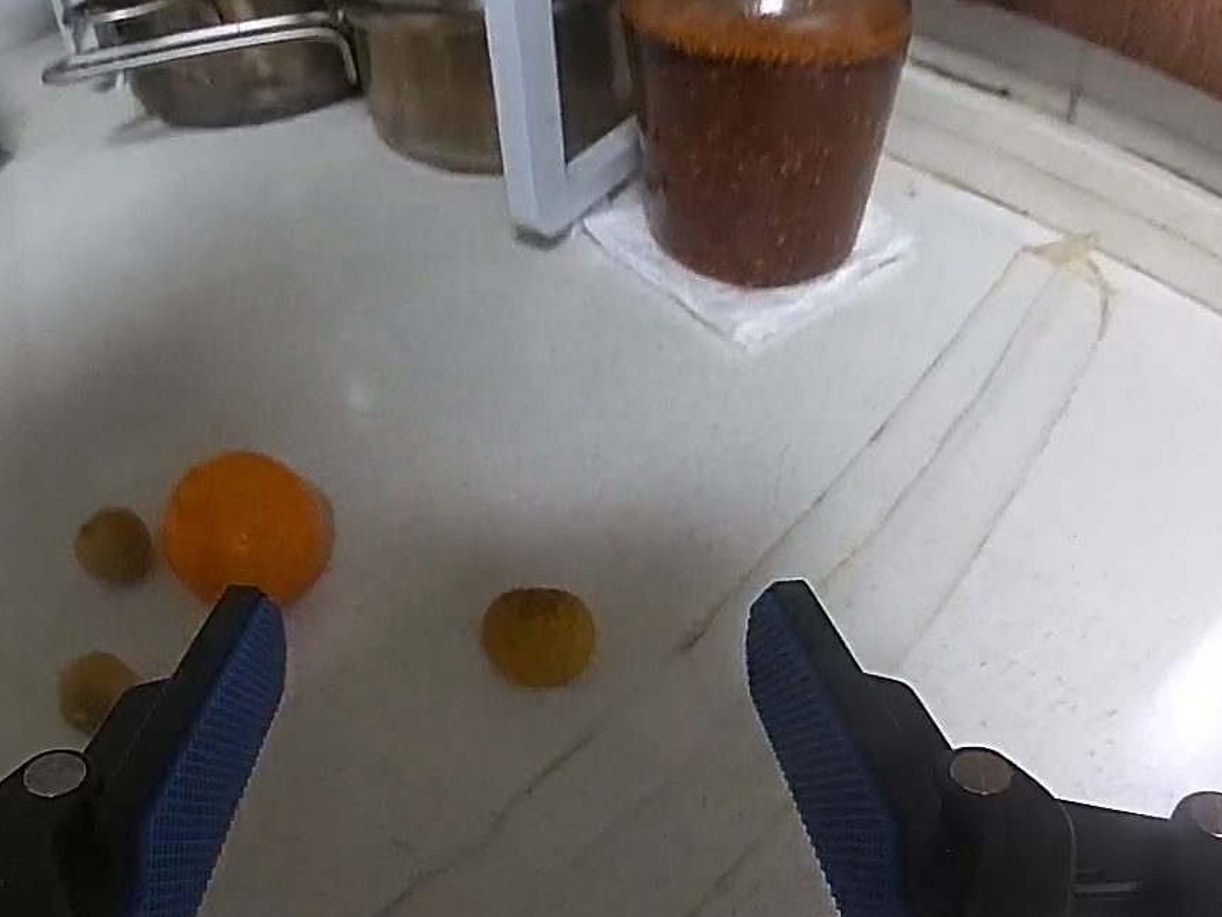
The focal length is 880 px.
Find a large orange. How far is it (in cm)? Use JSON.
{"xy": [243, 519], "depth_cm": 22.4}
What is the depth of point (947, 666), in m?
0.20
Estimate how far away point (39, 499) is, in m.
0.28
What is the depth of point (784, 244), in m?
0.31
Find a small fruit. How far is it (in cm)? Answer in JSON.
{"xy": [537, 634], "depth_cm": 20.6}
